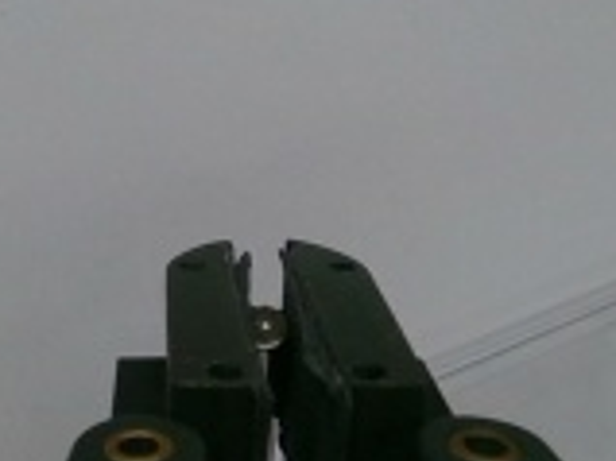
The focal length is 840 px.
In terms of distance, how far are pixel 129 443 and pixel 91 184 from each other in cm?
13.9

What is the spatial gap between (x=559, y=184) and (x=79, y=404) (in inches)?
4.84

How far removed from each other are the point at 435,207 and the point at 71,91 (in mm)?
101

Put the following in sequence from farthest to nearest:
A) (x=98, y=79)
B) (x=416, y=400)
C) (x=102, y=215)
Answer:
(x=98, y=79), (x=102, y=215), (x=416, y=400)

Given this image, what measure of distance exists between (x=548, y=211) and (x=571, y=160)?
1.8 centimetres

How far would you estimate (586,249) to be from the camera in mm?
199

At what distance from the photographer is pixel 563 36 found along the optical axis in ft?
0.808

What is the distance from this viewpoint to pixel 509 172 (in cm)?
21.2

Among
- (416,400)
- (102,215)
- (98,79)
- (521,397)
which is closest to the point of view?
(416,400)

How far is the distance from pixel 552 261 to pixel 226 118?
0.086 m

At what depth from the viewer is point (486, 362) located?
7.00 inches

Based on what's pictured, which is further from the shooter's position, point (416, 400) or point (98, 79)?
point (98, 79)

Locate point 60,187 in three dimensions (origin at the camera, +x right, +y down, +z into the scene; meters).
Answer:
(-0.061, -0.011, 0.201)

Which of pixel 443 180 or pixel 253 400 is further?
pixel 443 180

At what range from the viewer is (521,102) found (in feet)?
0.750

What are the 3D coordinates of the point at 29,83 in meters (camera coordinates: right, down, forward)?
(-0.077, -0.041, 0.225)

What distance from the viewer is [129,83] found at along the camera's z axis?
0.743 feet

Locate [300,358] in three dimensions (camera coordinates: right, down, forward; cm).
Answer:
(-0.1, 1.4, 9.1)

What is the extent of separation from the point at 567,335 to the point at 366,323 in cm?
10.4

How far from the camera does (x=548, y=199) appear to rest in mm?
207

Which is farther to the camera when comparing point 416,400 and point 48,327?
point 48,327

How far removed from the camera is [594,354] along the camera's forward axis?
18.1 cm

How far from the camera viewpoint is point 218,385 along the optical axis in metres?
0.079
